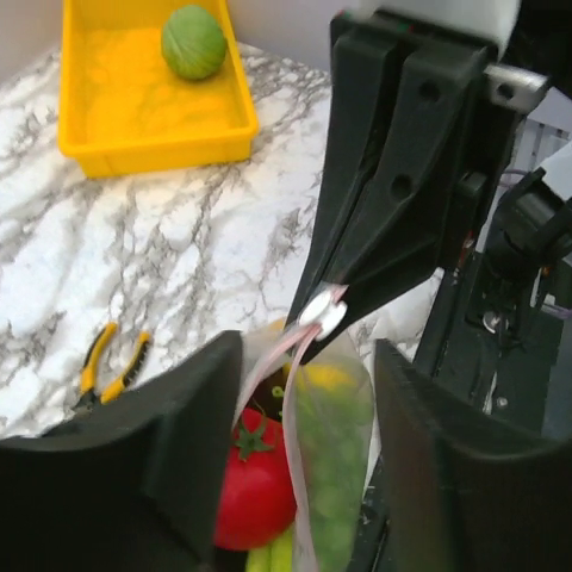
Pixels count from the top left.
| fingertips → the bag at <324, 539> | 7.1 in |
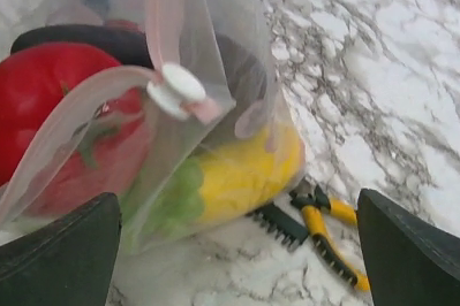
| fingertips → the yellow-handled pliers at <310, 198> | 10.2 in |
